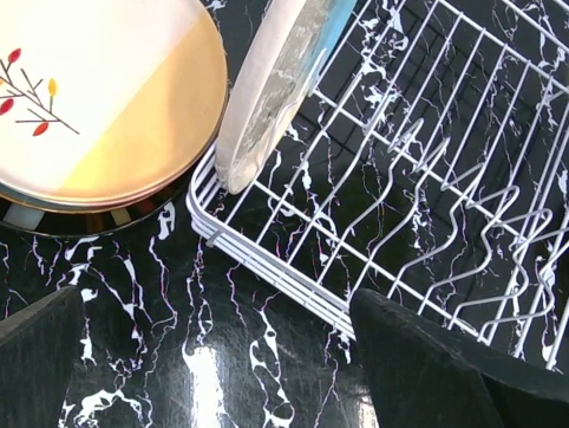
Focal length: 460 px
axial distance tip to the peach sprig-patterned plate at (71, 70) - 0.218 metres
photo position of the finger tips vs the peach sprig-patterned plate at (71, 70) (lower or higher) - lower
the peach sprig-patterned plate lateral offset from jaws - left: 0.109 metres
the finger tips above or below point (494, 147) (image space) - below
